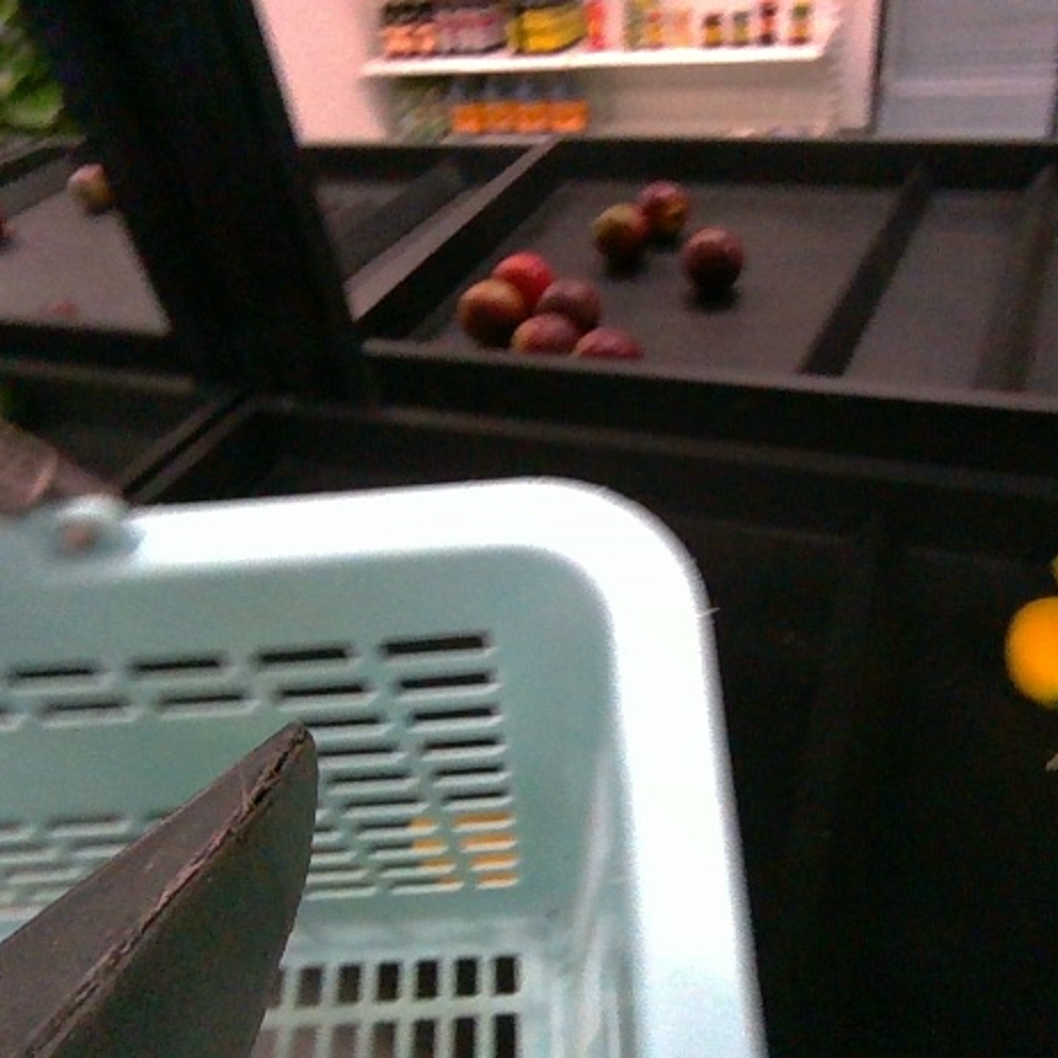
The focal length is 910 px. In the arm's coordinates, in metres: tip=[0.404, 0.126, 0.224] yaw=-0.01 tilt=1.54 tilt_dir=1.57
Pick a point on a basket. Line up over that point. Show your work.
Basket: pixel (519, 924)
Spot straight below the gripper: (712, 1056)
Offset right in the image ≈ -0.064 m
Offset up in the image ≈ 0.132 m
Image right, in the arm's axes = (cos(yaw), sin(yaw)) = (cos(-0.01), sin(-0.01)) = (1.000, -0.010)
Image up, in the arm's axes = (-sin(yaw), cos(yaw)) = (0.010, 1.000)
Move = offset right × image right + offset up × image up = -0.064 × (1.000, -0.010) + 0.132 × (0.010, 1.000) = (-0.063, 0.133) m
Target = tip + move = (0.404, 0.126) + (-0.063, 0.133) = (0.341, 0.259) m
Distance to move = √((-0.063)² + 0.133²) = 0.147 m
Lined up already (within 0.02 m)? 0.147 ≥ 0.02, so no
